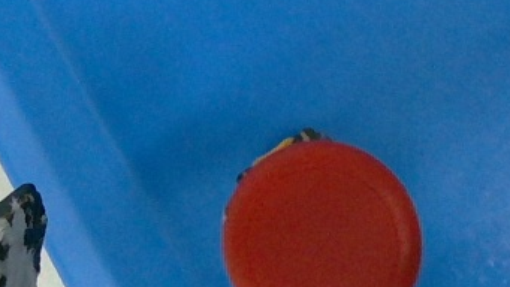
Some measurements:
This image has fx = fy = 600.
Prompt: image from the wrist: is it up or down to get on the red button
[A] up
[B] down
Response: B

